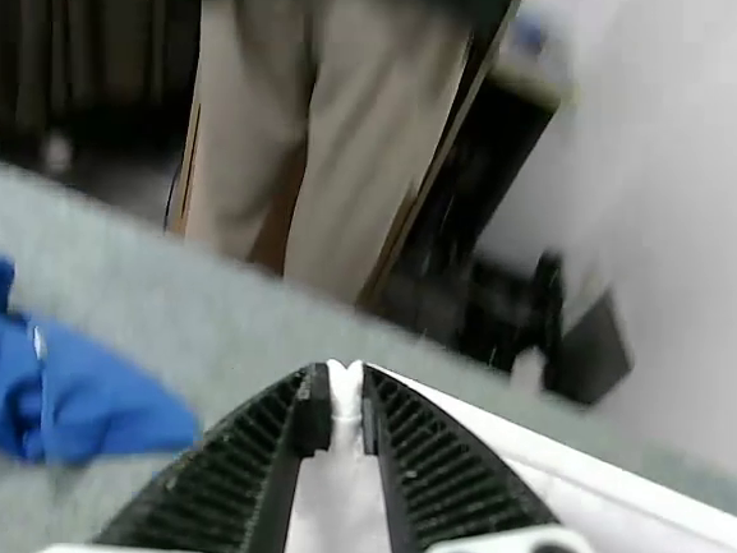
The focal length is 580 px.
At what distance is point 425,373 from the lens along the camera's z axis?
601 millimetres

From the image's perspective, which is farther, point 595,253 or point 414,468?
point 595,253

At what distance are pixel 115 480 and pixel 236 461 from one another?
1.306ft

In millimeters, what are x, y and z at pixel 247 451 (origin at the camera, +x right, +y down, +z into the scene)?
(-21, 30, 99)

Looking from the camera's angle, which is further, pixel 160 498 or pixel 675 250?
pixel 675 250

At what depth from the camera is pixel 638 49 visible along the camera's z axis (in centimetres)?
116.3

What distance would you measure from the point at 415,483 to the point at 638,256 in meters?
1.17

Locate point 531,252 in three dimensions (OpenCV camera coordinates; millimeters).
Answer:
(407, -60, 1454)

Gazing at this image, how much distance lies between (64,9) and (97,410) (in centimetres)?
111.0

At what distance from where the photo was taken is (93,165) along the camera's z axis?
1.48m

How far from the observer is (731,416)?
0.87 metres

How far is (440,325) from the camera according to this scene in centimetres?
140.3

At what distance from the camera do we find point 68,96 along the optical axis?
135.2 cm

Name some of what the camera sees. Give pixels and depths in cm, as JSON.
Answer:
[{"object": "plain white wall", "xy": [683, 174], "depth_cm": 105.0}]

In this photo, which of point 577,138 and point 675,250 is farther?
point 577,138

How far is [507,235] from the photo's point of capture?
1.53 meters

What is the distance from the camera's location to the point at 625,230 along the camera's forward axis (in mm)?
1181

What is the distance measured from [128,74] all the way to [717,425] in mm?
1412
